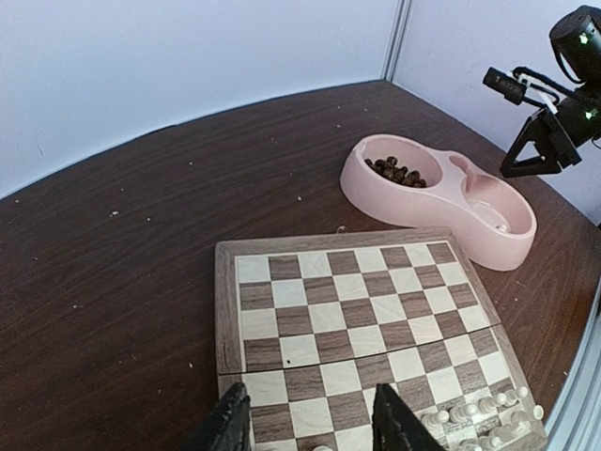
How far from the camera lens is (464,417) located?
222 millimetres

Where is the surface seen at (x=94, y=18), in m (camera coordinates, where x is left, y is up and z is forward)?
(0.328, 0.332, 0.328)

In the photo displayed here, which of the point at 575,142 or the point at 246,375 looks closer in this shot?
the point at 246,375

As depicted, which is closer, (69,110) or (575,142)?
(575,142)

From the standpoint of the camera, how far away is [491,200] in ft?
1.471

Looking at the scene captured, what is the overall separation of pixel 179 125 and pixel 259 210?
277 millimetres

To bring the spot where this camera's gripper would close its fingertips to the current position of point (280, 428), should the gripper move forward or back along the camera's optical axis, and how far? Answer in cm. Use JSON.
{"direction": "forward", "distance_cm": 11.7}

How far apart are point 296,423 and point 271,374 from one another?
0.148 ft

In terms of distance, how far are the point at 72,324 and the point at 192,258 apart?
15.7 cm

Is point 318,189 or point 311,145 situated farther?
point 311,145

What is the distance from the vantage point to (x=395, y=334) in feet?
0.901

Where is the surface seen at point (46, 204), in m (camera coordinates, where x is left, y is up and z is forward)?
(0.397, 0.046, 0.364)

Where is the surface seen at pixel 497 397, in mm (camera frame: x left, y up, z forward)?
(-172, -148, 227)

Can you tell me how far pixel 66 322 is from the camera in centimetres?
25.9

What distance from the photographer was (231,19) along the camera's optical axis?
1.569ft

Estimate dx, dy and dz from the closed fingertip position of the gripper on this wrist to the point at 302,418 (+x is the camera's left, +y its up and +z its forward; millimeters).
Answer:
(6, -89, 125)

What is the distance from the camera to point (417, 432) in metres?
0.063

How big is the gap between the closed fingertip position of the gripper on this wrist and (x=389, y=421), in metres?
0.030

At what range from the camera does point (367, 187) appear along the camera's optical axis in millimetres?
397

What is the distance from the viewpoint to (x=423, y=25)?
0.685 m

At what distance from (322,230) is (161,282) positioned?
19.8cm

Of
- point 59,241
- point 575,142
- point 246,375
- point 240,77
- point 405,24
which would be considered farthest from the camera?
point 405,24

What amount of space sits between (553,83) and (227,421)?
427mm

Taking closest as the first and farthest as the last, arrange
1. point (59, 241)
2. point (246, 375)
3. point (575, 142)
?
1. point (246, 375)
2. point (575, 142)
3. point (59, 241)

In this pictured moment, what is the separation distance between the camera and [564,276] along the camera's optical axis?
37.9cm

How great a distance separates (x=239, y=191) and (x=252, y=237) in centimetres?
8.5

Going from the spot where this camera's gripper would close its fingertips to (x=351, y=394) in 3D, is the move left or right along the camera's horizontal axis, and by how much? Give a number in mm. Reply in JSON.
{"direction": "right", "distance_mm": 34}
